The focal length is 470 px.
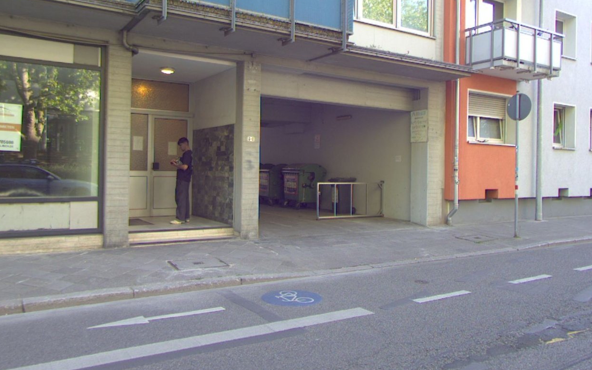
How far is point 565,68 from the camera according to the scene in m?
15.3

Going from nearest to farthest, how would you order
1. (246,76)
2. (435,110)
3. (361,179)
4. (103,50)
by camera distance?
(103,50) < (246,76) < (435,110) < (361,179)

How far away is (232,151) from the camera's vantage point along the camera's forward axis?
30.5ft

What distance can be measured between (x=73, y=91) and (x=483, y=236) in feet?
31.0

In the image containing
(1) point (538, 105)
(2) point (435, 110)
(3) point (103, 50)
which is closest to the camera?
(3) point (103, 50)

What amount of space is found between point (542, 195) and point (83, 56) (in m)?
13.8

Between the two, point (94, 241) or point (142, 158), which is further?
point (142, 158)

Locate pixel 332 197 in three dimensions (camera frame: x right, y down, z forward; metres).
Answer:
(1.08, 0.37, 14.31)

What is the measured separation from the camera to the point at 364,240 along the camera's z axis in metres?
9.52

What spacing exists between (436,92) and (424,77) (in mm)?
539

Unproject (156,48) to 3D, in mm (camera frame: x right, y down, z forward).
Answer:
(-2549, -2397, 8341)

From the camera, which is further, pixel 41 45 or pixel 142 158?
pixel 142 158

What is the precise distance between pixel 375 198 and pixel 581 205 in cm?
767

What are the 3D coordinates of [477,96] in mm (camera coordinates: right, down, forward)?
(5040, -2365, 13424)

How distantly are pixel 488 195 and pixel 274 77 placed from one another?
7329mm

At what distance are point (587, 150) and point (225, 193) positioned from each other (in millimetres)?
13009

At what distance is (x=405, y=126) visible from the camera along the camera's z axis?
12.8 metres

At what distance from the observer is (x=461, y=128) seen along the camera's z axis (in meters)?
12.6

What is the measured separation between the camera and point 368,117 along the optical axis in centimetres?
1396

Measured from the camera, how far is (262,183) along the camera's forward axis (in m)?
16.5

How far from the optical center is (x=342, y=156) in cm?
1500

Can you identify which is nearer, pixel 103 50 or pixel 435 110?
pixel 103 50

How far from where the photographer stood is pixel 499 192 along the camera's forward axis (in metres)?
13.7
